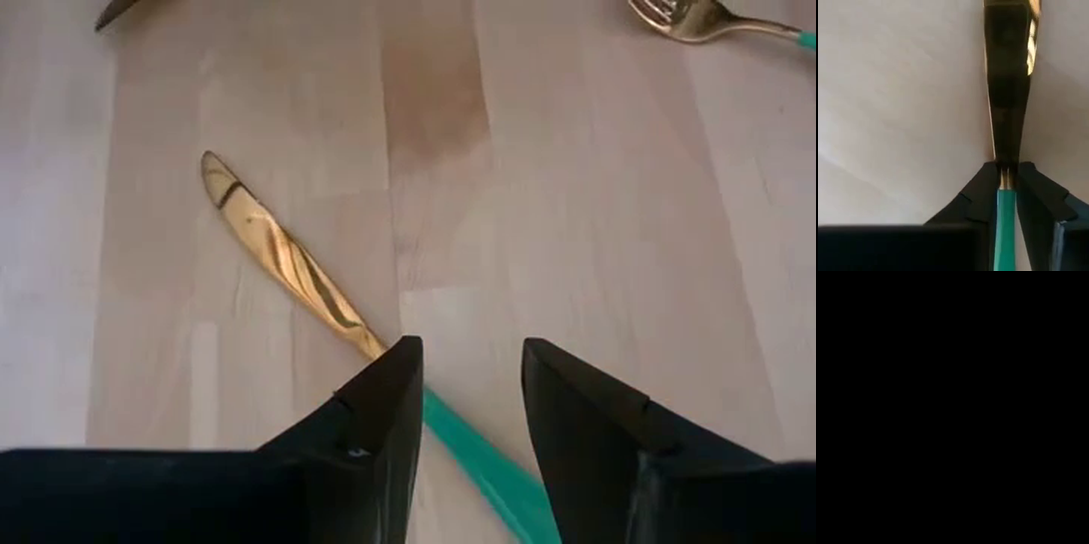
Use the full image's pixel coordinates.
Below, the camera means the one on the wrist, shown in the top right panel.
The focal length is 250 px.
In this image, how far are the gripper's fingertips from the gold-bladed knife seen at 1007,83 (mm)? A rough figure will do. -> I estimate 42 mm.
